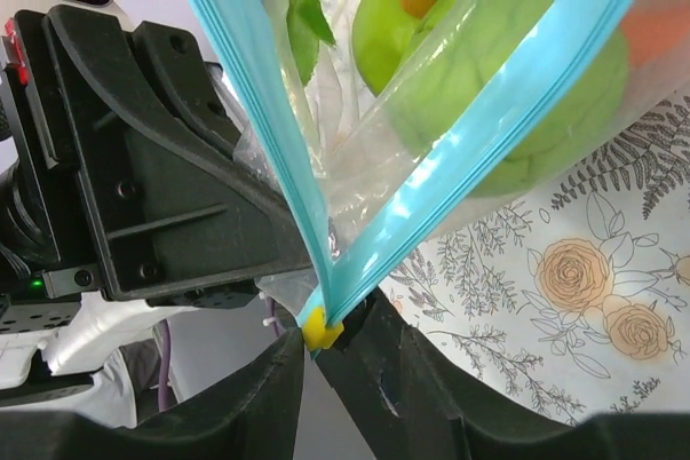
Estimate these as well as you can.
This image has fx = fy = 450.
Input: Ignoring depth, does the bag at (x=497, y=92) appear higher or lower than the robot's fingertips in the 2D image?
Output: higher
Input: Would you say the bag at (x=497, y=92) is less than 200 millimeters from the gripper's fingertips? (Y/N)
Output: Y
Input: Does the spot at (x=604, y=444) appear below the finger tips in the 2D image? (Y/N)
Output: Y
